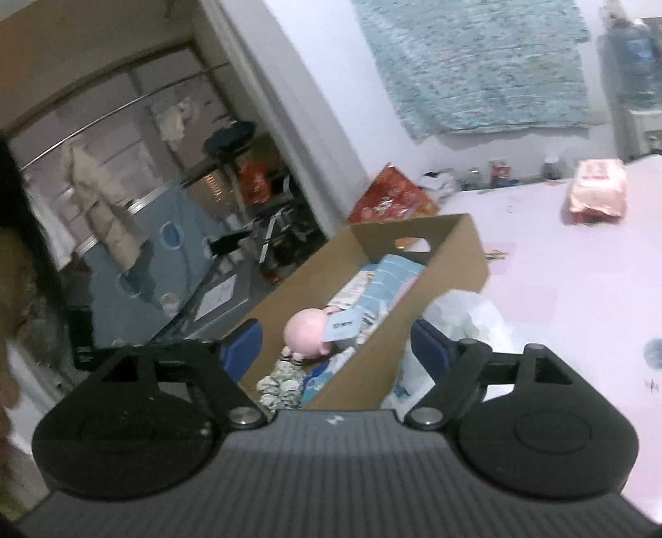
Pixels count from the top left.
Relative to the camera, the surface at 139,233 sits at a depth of 188 centimetres.
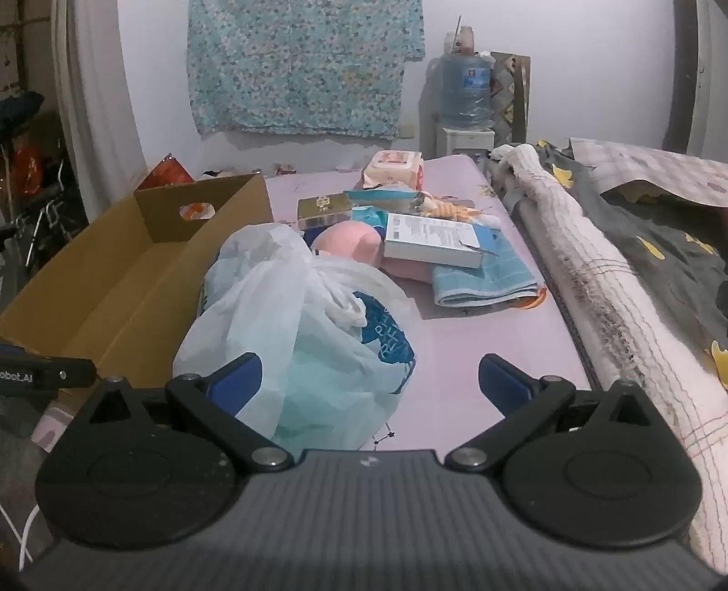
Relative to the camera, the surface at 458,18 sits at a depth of 135 centimetres.
